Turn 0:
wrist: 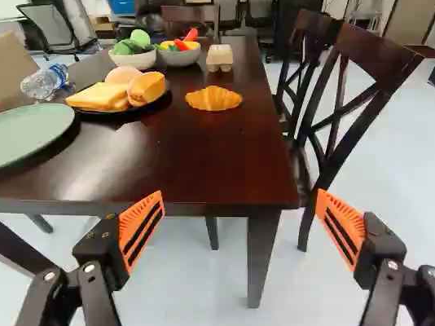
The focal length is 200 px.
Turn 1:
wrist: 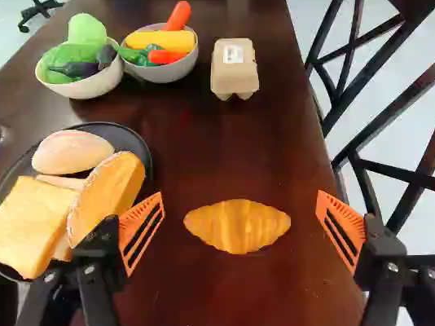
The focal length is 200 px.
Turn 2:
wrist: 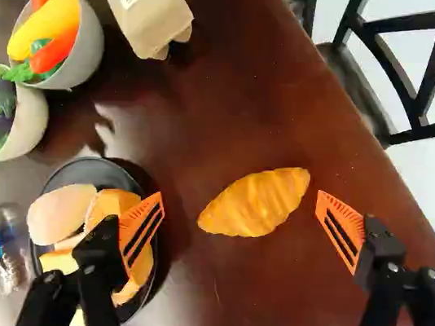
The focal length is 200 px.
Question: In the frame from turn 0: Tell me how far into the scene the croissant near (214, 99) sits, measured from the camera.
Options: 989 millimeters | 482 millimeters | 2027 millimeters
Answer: 482 millimeters

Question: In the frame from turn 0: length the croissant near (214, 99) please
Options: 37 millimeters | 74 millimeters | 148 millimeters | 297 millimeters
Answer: 148 millimeters

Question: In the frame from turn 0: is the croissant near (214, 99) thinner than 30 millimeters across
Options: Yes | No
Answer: No

